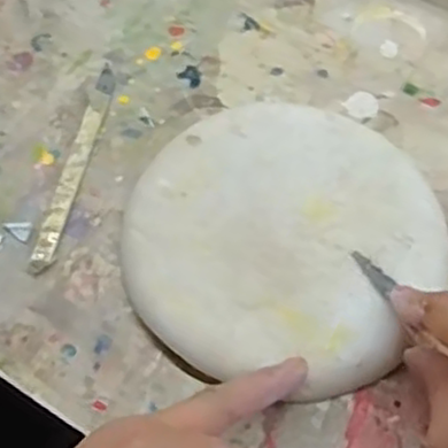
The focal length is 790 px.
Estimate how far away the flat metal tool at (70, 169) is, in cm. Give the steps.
Edge pixels: (111, 64), (35, 274)
Physical size across the line of sight ≈ 12.8 cm
Apparent size = √((111 - 35)² + (274 - 64)²) = 223 px
Depth = focal length × physical size / apparent size = 790 × 12.8 / 223 = 45.3 cm
